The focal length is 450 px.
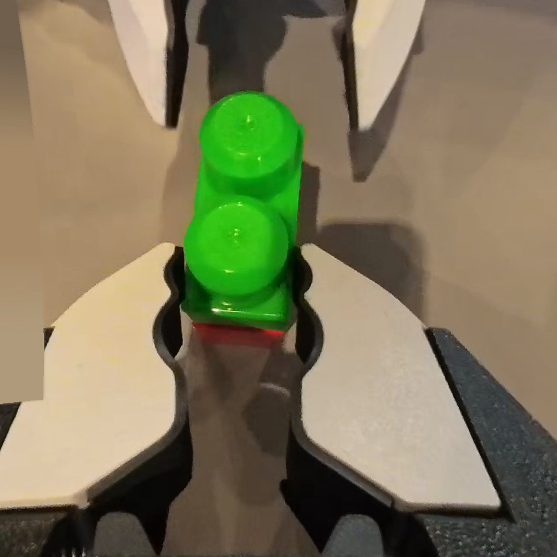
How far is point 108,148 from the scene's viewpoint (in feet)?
0.677

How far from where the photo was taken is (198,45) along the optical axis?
226 millimetres

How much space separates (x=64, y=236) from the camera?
19.3cm

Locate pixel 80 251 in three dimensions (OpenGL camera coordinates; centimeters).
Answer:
(-8.9, 1.2, -19.2)

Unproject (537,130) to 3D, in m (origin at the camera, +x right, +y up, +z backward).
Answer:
(0.120, 0.070, -0.230)

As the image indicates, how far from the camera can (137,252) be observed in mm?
194

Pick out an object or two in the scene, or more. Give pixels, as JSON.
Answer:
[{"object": "red block", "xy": [239, 335]}]

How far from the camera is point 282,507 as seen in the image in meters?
0.172

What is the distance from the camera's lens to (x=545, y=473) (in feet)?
0.225

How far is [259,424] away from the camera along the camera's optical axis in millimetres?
180

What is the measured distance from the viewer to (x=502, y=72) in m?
0.237
